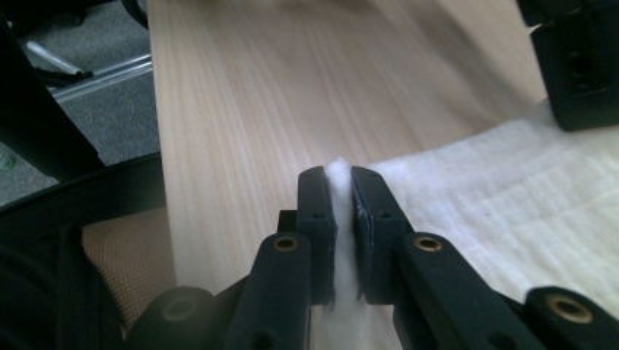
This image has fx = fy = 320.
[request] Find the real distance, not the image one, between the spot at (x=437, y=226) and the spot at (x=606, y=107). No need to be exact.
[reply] 0.07 metres
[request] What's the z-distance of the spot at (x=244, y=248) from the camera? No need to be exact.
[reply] 0.12 metres
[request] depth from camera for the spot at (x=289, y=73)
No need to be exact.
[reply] 0.16 metres
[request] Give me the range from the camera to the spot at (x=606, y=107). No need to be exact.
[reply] 0.10 metres
